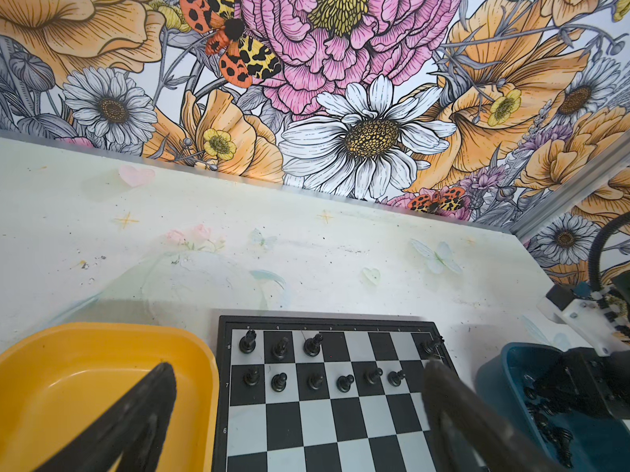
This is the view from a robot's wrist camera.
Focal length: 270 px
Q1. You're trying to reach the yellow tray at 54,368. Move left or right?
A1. Left.

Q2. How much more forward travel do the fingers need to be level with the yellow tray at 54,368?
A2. 9.7 cm.

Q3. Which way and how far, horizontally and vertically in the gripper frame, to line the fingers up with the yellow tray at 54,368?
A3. 21.4 cm left, then 12.0 cm down.

